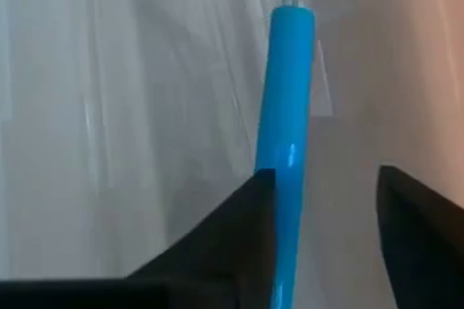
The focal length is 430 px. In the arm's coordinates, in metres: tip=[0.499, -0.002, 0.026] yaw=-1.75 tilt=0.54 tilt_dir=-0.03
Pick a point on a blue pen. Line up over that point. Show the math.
Blue pen: pixel (288, 84)
Where the gripper would land: (324, 184)
Offset right in the picture: about -0.010 m
Offset up in the picture: about 0.027 m
Picture right, in the arm's axes = (cos(yaw), sin(yaw)) = (cos(-1.75), sin(-1.75)) = (-0.178, -0.984)
Picture up, in the arm's axes = (-sin(yaw), cos(yaw)) = (0.984, -0.178)
Move = offset right * picture right + offset up * picture up = -0.010 * (-0.178, -0.984) + 0.027 * (0.984, -0.178) = (0.028, 0.005) m
New position = tip + move = (0.499, -0.002) + (0.028, 0.005) = (0.527, 0.003) m
Distance to move = sqrt(0.028^2 + 0.005^2) = 0.028 m
Lined up before moving (within 0.02 m)? 0.028 >= 0.02, so no
